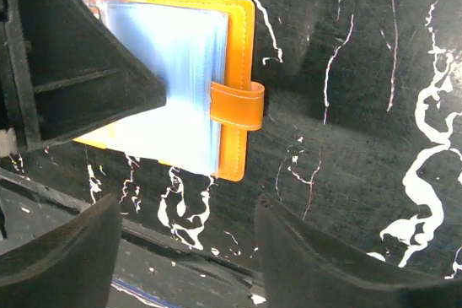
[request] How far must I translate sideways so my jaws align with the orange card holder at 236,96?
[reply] 2.5 cm to the right
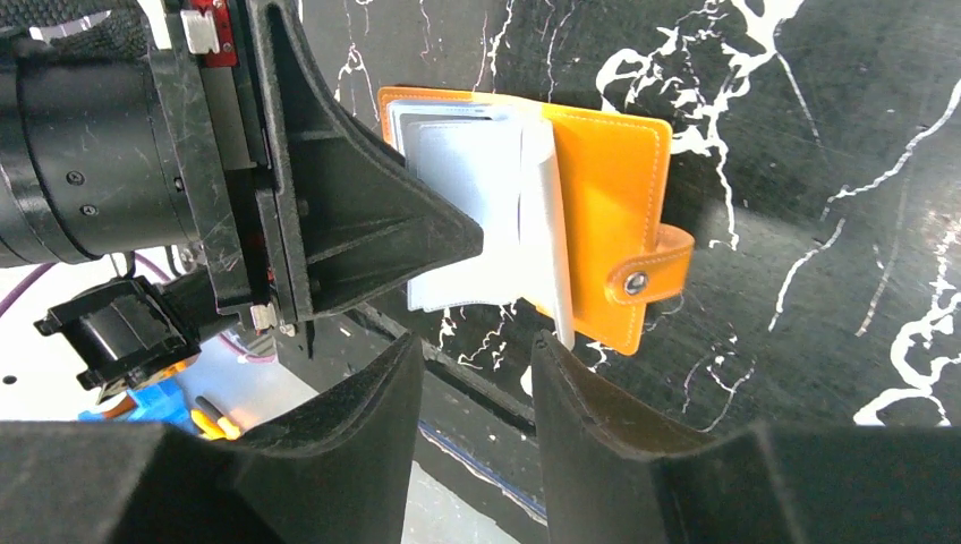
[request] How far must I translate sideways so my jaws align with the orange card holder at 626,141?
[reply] 5.7 cm to the right
